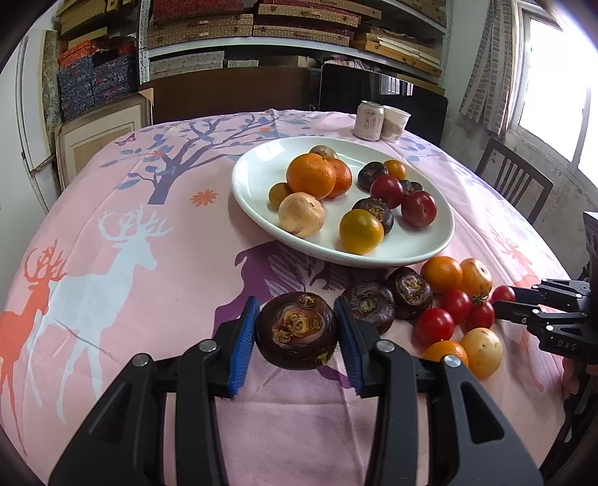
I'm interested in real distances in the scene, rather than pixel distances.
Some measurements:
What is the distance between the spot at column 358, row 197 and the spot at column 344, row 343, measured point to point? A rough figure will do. 0.21 metres
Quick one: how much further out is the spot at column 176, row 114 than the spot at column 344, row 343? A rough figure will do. 0.81 metres
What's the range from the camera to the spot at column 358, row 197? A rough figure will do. 0.27 metres
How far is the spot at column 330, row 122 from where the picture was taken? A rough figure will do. 0.54 metres
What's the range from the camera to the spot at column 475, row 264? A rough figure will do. 0.17 metres
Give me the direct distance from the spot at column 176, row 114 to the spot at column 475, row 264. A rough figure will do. 1.26 metres
